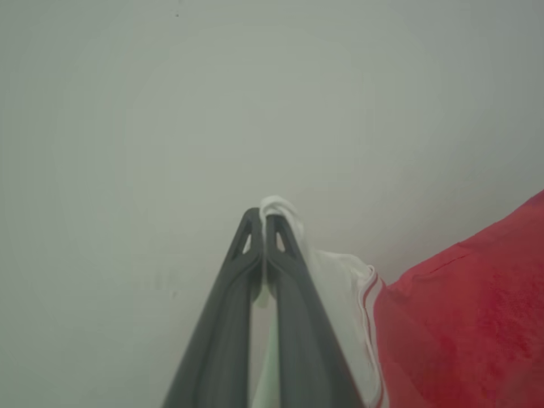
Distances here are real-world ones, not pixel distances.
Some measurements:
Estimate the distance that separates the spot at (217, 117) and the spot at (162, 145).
6.5 centimetres
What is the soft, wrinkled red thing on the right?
It is a piece of red fabric, possibly part of a garment.
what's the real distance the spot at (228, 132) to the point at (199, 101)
4.3 centimetres
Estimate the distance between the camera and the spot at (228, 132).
30.1 centimetres
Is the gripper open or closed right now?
The gripper is closed, with its fingertips together on some white fabric.
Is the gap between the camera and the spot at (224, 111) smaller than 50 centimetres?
yes
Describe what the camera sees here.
Two dark gripper fingers reach in from the bottom of the view, with a piece of white fabric at their tips. To the right there is red fabric that meets the white part along a striped edge. Behind everything is a plain, pale greyish surface.
